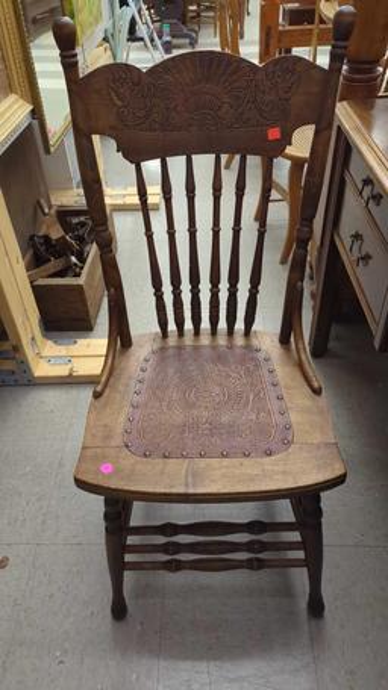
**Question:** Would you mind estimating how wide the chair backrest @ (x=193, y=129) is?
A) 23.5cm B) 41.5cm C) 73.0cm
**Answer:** B)

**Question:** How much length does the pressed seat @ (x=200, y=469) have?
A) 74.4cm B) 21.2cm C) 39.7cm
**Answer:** C)

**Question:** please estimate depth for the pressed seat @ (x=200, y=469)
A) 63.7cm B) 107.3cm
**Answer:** B)

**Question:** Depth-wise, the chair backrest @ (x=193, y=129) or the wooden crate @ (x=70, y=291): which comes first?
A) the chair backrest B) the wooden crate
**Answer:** A)

